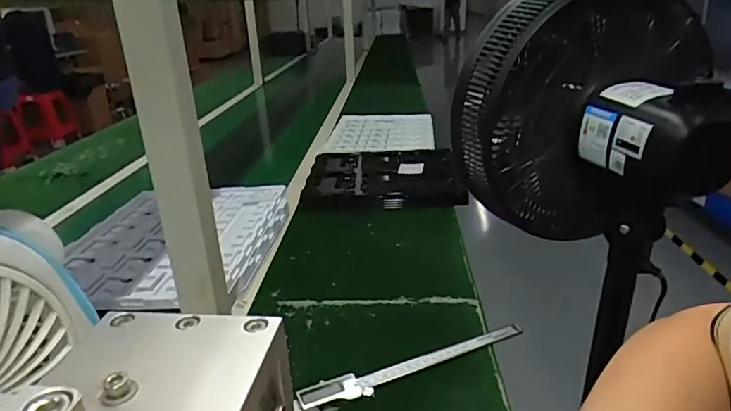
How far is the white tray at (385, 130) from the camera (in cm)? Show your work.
Endpoints: (327, 140), (434, 138)
Real size ≈ 30.0 cm
Apparent size = √((434 - 327)² + (140 - 138)²) = 107 px
Focal length ≈ 500 px
Depth = focal length · real size / apparent size = 500 · 30.0 / 107 = 140.2 cm
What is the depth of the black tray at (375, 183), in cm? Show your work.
Endpoints: (301, 195), (465, 188)
Real size ≈ 34.2 cm
Apparent size = √((465 - 301)² + (195 - 188)²) = 164 px
Depth = focal length · real size / apparent size = 500 · 34.2 / 164 = 104.3 cm
